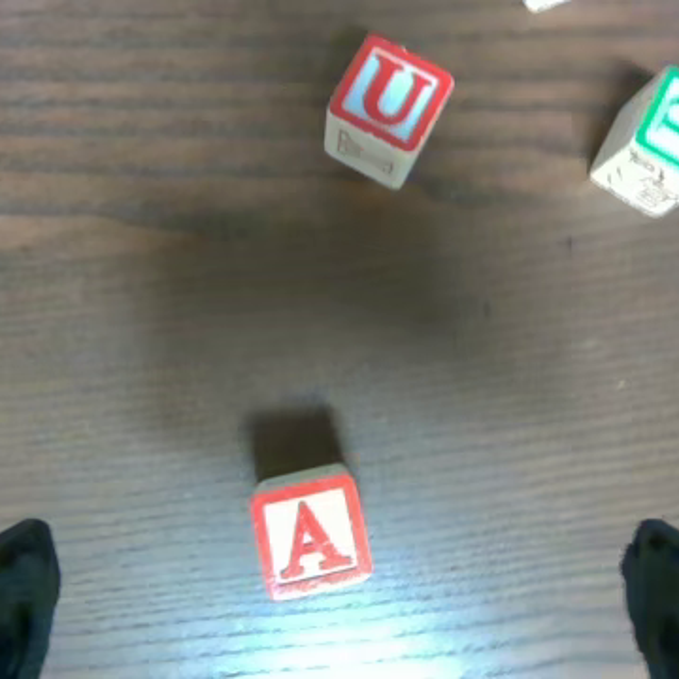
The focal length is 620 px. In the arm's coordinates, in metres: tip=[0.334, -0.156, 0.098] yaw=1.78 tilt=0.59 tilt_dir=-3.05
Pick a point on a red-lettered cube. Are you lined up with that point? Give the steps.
Red-lettered cube: at (312, 529)
Where the gripper would land: (309, 497)
Error right in the picture ≈ 0.000 m
Error up in the picture ≈ -0.008 m
Picture right, in the arm's axes = (cos(yaw), sin(yaw)) = (cos(1.78), sin(1.78)) = (-0.208, 0.978)
Picture up, in the arm's axes = (-sin(yaw), cos(yaw)) = (-0.978, -0.208)
Move = error right × picture right + error up × picture up = 0.000 × (-0.208, 0.978) + (-0.008) × (-0.978, -0.208) = (0.008, 0.002) m
New position = tip + move = (0.334, -0.156) + (0.008, 0.002) = (0.342, -0.154) m
Length of the move = √(0.008² + 0.002²) = 0.008 m
Lined up (within 0.02 m)? 0.008 < 0.02, so yes
